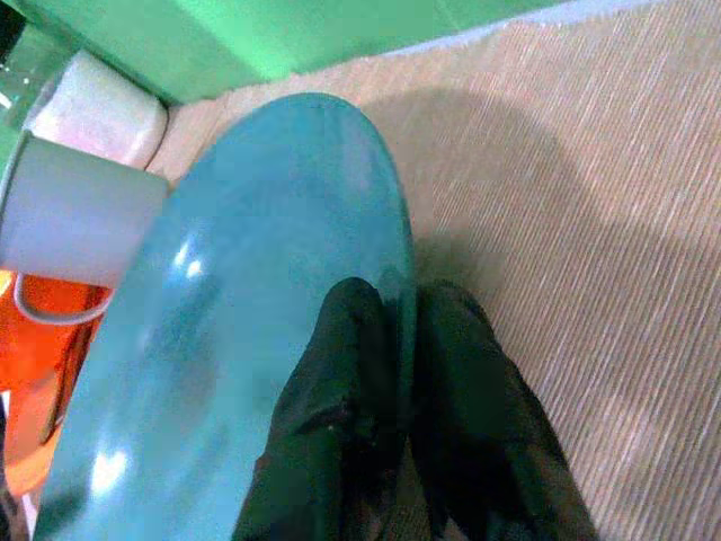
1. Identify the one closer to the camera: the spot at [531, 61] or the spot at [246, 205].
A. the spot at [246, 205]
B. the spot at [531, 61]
B.
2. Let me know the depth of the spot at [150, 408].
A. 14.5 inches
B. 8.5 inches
B.
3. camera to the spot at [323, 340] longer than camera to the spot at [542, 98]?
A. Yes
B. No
B.
